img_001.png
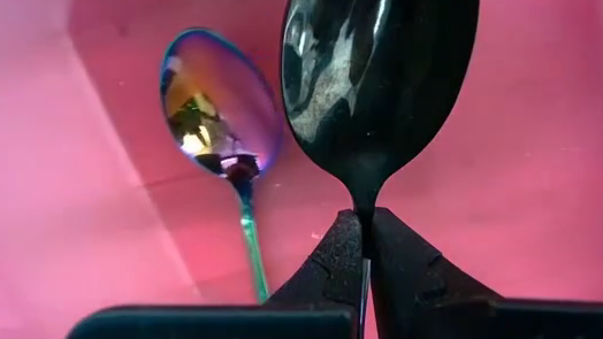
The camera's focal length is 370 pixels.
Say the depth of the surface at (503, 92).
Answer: 12.0 centimetres
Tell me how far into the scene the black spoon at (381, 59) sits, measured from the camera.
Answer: 8.7 centimetres
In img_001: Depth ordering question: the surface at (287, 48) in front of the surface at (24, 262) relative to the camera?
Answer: yes
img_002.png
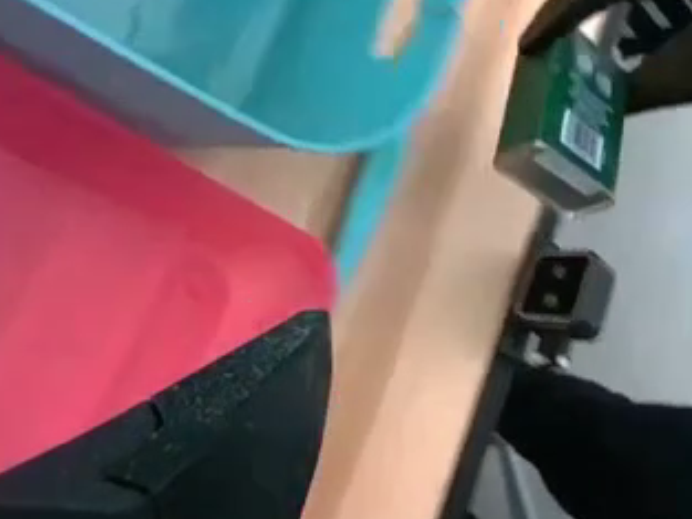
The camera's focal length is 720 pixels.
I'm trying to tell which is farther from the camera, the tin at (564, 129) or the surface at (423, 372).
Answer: the surface at (423, 372)
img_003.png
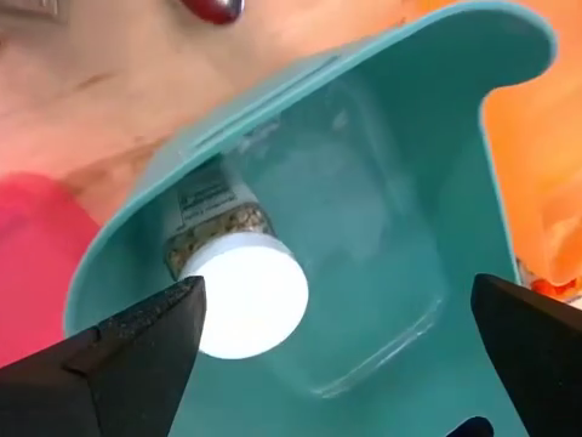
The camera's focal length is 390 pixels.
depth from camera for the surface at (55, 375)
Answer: 5.8 centimetres
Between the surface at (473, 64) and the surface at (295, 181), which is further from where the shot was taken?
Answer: the surface at (295, 181)
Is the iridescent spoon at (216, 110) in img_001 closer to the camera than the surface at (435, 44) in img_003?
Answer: yes
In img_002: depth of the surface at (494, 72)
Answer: 41.8 centimetres
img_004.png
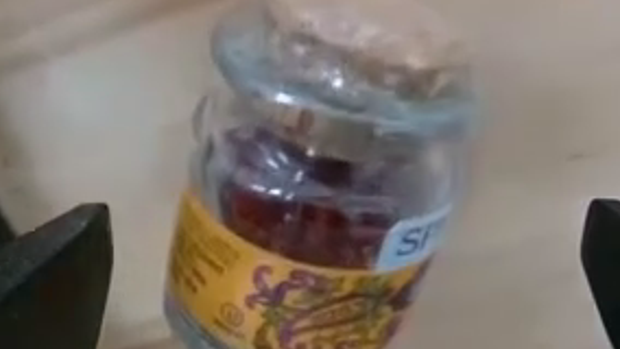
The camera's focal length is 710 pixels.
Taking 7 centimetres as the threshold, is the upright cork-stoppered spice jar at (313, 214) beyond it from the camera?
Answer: yes
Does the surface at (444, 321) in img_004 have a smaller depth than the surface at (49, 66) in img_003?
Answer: yes
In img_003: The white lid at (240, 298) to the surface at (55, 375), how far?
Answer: 7.5 centimetres
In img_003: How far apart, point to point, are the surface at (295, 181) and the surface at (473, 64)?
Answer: 11.9 centimetres
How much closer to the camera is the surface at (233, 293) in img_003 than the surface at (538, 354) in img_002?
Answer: 27.7 centimetres
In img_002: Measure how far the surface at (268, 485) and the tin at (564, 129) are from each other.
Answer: 25.9 centimetres
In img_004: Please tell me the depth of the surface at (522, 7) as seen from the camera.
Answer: 11.5 centimetres
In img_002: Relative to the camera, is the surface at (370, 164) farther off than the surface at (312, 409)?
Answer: yes
